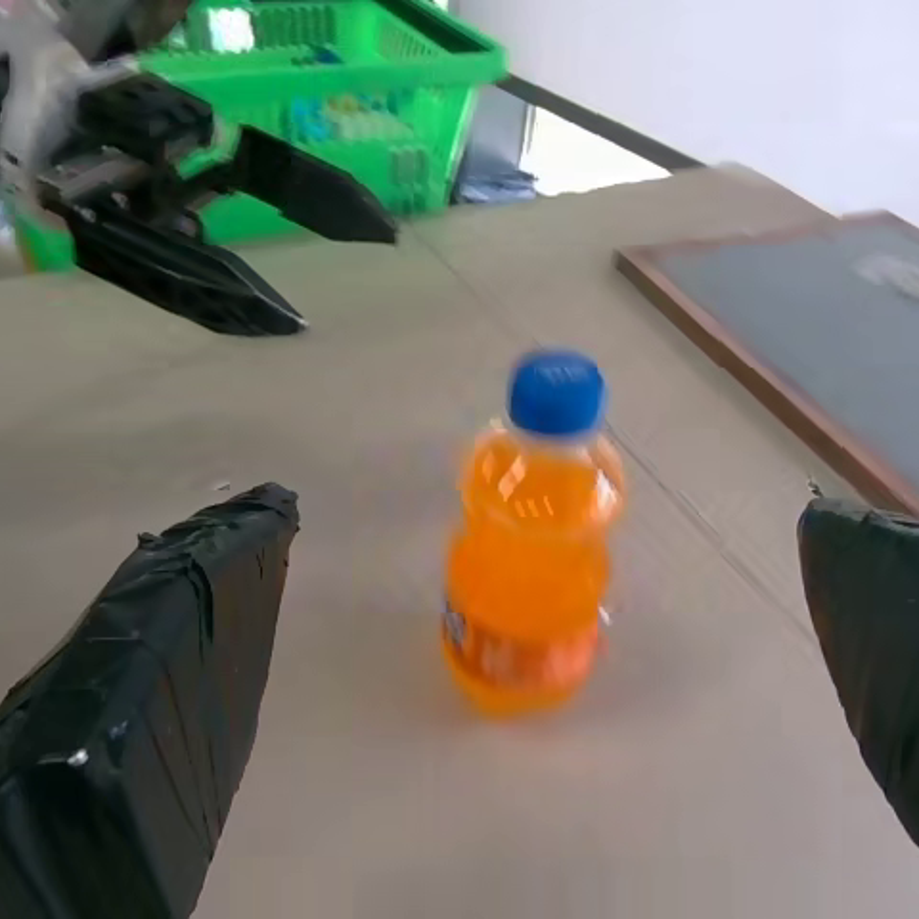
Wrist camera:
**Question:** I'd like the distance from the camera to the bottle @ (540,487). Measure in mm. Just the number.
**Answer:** 225

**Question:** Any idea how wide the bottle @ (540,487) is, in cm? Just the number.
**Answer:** 4.8

